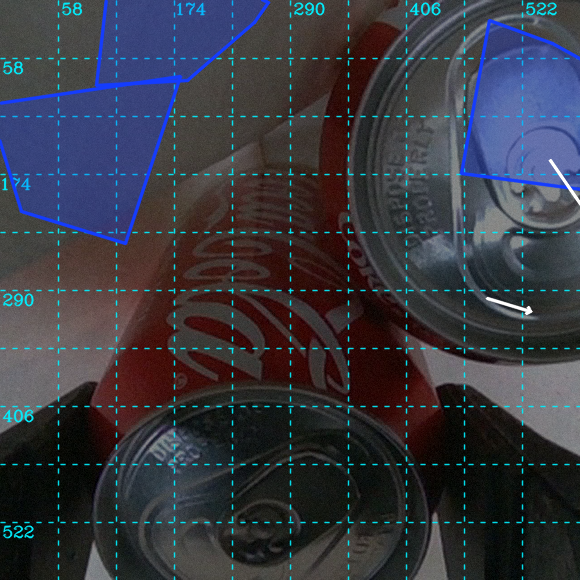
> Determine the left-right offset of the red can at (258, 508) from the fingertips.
0.1 cm to the left.
